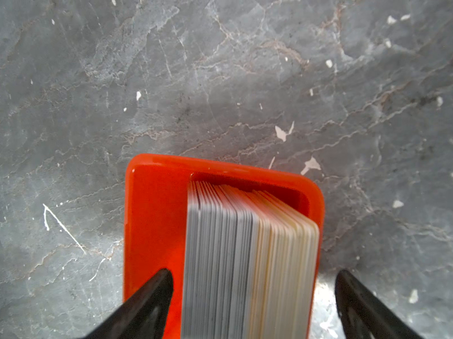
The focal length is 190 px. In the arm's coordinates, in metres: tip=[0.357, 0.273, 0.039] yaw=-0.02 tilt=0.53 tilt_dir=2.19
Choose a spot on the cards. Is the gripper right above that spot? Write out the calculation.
Cards: at (247, 249)
Spot straight below the gripper: (252, 278)
Error right in the picture ≈ 0.004 m
Error up in the picture ≈ 0.023 m
Picture right, in the arm's axes = (cos(yaw), sin(yaw)) = (cos(-0.02), sin(-0.02)) = (1.000, -0.020)
Picture up, in the arm's axes = (-sin(yaw), cos(yaw)) = (0.020, 1.000)
Move = error right × picture right + error up × picture up = 0.004 × (1.000, -0.020) + 0.023 × (0.020, 1.000) = (0.004, 0.023) m
Goal = tip + move = (0.357, 0.273) + (0.004, 0.023) = (0.361, 0.296) m
Distance to move = √(0.004² + 0.023²) = 0.023 m
Lined up (within 0.02 m)? 0.023 ≥ 0.02, so no
